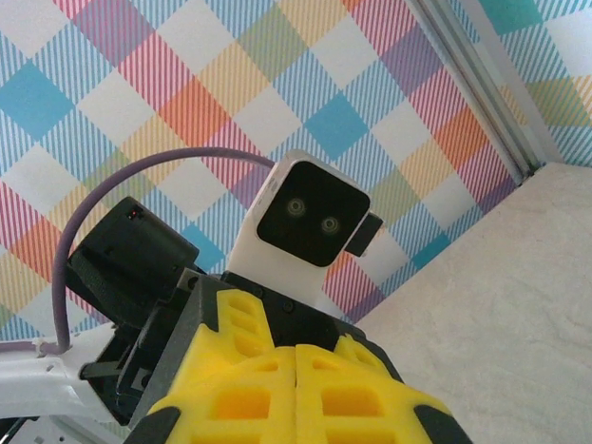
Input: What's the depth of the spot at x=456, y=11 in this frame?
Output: 61.9 cm
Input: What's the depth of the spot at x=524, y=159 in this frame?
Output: 72.3 cm
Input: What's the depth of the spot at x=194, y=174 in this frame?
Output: 64.3 cm
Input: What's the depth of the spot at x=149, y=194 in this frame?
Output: 63.9 cm
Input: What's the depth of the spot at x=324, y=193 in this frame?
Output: 16.2 cm
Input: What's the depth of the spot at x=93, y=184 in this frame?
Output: 61.9 cm
